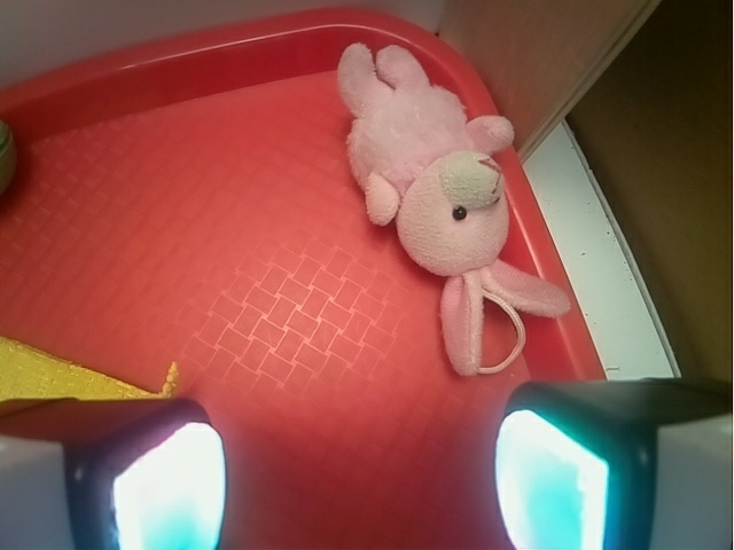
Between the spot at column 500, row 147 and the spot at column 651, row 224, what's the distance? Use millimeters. approximately 74 millimeters
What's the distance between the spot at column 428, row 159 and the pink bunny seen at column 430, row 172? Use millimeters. approximately 5 millimeters
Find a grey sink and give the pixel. not in this picture
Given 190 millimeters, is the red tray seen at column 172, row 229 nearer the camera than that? yes
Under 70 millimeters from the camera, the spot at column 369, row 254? no
